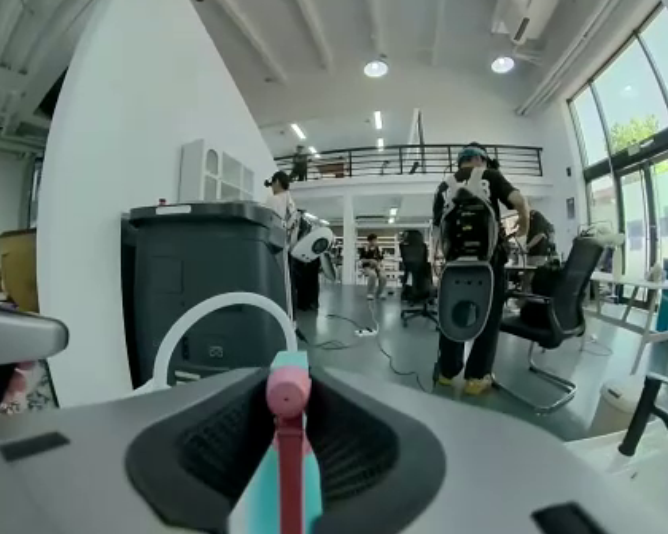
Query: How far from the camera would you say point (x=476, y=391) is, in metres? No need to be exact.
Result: 1.35
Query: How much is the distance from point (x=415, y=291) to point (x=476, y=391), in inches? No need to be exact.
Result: 56
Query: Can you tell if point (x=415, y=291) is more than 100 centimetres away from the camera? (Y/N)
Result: Y
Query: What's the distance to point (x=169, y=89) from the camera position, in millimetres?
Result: 1389
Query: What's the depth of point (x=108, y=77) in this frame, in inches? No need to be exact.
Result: 18
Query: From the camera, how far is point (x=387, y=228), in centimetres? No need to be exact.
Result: 591
